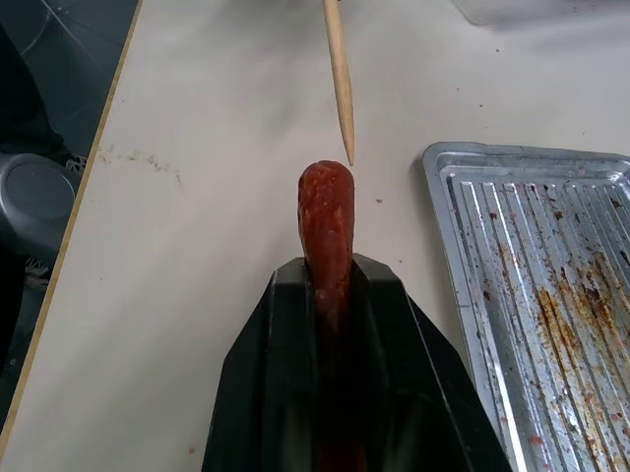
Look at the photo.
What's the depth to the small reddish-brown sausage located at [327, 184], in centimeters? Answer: 8.4 centimeters, roughly.
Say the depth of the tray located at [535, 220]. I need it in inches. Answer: Depth: 8.2 inches.
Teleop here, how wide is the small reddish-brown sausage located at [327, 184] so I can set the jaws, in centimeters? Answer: Something like 1.0 centimeters.
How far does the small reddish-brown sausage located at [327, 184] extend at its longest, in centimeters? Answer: 3.7 centimeters.
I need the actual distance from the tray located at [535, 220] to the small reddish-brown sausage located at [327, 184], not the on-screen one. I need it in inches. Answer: They're about 6.7 inches apart.
